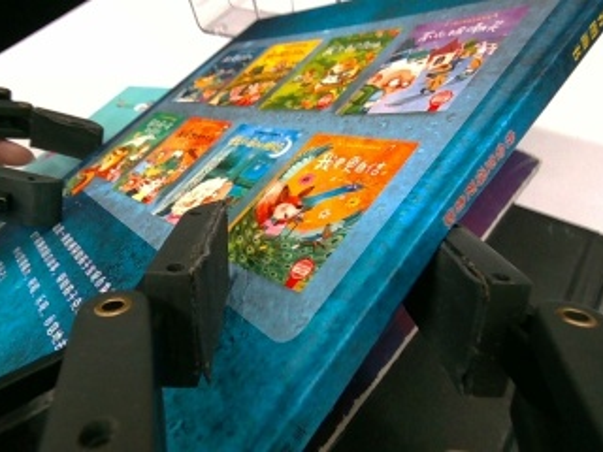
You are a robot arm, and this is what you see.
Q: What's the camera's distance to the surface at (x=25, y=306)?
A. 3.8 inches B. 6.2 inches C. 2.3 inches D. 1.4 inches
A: B
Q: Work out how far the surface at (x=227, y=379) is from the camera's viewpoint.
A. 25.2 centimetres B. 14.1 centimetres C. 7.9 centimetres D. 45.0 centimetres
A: C
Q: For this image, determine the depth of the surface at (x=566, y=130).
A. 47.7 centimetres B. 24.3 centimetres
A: B
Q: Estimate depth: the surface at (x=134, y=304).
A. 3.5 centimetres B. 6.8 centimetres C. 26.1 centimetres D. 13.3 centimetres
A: B
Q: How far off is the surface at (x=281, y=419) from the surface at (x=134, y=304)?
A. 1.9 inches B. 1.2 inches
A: B
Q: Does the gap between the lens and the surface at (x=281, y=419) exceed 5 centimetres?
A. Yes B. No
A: A
